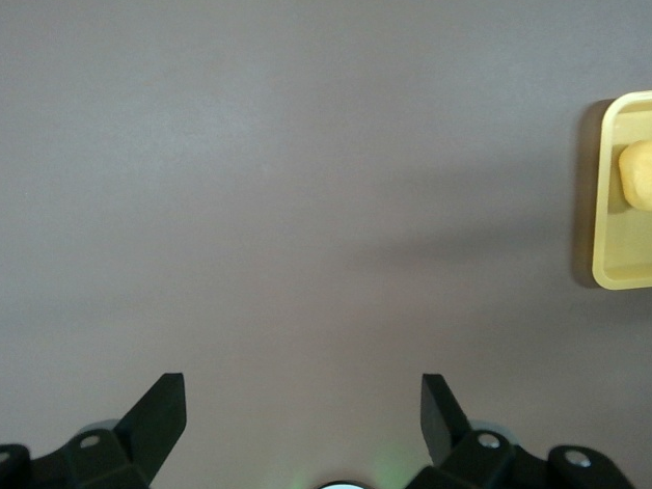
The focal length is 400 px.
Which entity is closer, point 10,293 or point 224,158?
point 224,158

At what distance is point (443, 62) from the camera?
0.505 metres

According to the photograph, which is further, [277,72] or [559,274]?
[559,274]

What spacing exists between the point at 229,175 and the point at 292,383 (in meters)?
0.316

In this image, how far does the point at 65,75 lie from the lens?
50.6cm

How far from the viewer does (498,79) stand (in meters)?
0.510

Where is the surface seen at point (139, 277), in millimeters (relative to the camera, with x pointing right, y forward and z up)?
(-262, 564, -47)

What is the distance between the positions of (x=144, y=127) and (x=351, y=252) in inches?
12.46

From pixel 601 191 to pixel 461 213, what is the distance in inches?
7.31

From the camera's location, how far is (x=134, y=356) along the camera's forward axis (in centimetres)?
59.1

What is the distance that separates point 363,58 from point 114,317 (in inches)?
19.40

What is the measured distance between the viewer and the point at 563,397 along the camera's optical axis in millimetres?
605

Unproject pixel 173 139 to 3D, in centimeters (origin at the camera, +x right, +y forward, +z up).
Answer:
(-19.7, 52.3, 13.6)

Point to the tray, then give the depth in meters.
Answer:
[629,268], 0.565 meters

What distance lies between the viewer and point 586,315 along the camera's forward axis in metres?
0.577

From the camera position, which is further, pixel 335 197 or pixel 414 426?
pixel 414 426

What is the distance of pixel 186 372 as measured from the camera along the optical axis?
0.596 metres

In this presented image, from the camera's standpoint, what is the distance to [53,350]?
589 mm
